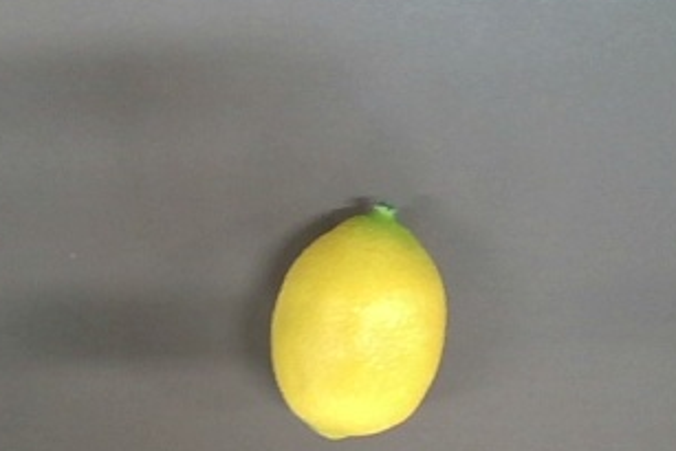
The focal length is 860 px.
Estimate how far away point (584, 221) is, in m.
0.325
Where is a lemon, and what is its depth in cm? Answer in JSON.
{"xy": [360, 311], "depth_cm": 29.0}
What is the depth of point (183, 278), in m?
0.343
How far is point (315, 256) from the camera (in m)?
0.299
